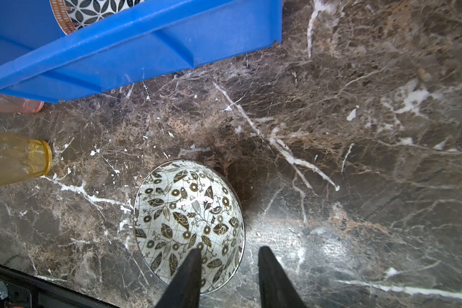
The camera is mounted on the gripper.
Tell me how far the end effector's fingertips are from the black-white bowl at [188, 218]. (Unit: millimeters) about 133 mm
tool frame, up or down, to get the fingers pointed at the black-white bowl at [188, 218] down
